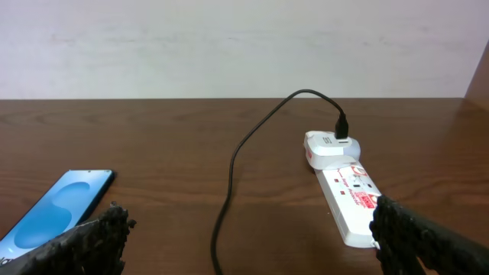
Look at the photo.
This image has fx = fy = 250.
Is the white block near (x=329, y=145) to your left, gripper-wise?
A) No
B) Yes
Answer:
A
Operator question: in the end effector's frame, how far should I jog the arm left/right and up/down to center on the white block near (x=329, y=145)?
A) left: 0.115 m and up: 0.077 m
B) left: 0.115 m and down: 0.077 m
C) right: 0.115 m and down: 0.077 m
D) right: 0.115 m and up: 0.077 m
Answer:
C
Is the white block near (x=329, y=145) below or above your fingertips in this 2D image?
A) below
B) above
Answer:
B
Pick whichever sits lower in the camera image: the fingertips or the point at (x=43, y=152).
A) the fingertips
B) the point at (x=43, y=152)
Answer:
A
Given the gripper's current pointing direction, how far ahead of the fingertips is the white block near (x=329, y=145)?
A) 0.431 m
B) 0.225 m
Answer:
B
